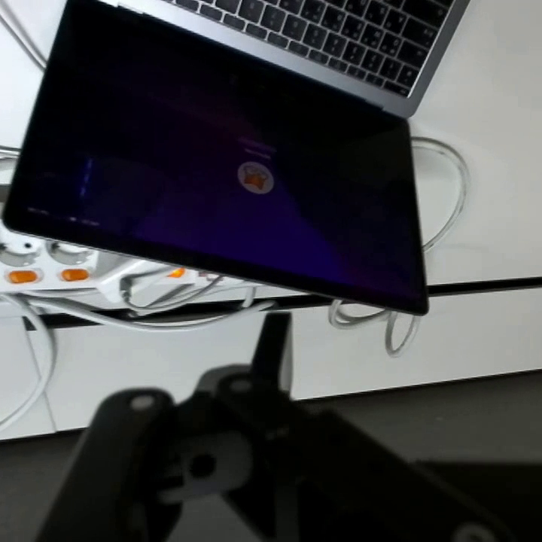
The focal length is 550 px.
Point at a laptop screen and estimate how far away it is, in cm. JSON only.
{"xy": [224, 165], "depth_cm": 41.0}
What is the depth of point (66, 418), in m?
0.646
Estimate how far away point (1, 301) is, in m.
0.531
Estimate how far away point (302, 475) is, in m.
0.089
